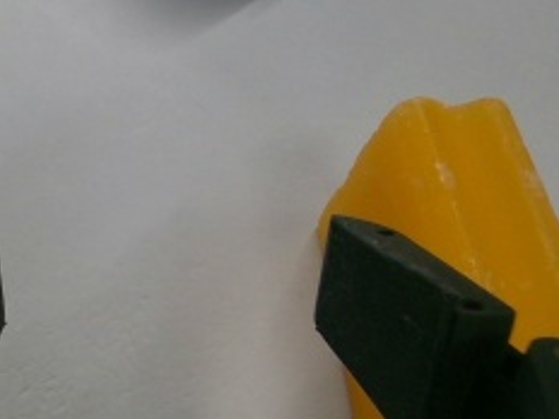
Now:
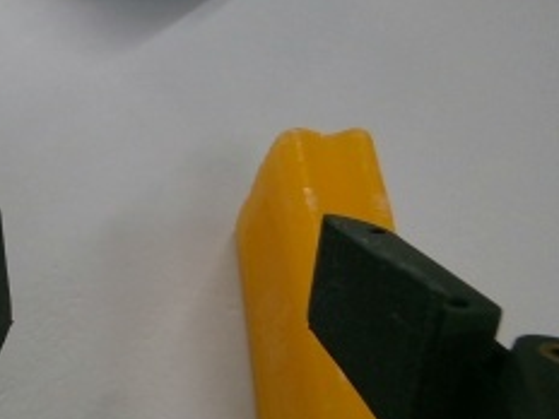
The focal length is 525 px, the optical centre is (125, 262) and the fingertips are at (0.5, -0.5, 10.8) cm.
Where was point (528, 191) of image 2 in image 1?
out of view
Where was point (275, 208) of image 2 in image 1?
[394, 188]
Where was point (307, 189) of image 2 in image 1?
[438, 164]
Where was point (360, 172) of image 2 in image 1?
[499, 145]
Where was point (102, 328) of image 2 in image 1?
[172, 334]
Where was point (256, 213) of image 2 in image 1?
[361, 199]
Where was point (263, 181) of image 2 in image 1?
[371, 162]
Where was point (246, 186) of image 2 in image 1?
[340, 174]
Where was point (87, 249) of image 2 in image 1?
[150, 248]
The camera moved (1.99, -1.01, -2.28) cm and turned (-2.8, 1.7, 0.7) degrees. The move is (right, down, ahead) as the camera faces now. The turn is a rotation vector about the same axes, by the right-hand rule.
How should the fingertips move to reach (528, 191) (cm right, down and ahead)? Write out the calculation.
Match in image 1: out of view, so can't triangulate
Estimated depth ≈ 23.8 cm
Right of the camera ≈ 18.5 cm
Down from the camera ≈ -3.3 cm
Offset = (right, down, depth) - fingertips = (18.5, -3.3, 23.8) - (0.5, -0.5, 10.8) = (18.0, -2.8, 13.0) cm
Is that point where the fingertips would close? no
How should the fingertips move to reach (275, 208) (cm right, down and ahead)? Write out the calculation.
Match in image 1: (394, 188)
Lens distortion: small
Without the rotation = (394, 188) rotated by (2.8, -1.7, -0.7) degrees = (376, 160)
Parallax in x = 376 - 275 = 101 px
Pixels from centre = 376 - 125 = 251 px
Depth = (focal length * move right - pixels from centre * move ahead) / parallax = (525 * 1.99 - 251 * (-2.28)) / 101 = (1044.75 - (-572.28)) / 101 = 1617.03 / 101 = 16.0 cm
Right of the camera = (x - centre x) * depth / focal length = (275 - 125) * 16.0 / 525 = 4.6 cm
Down from the camera = (y - centre y) * depth / focal length = (208 - 262) * 16.0 / 525 = -1.6 cm
Offset = (right, down, depth) - fingertips = (4.6, -1.6, 16.0) - (0.5, -0.5, 10.8) = (4.1, -1.1, 5.2) cm
Is that point where the fingertips would close? no
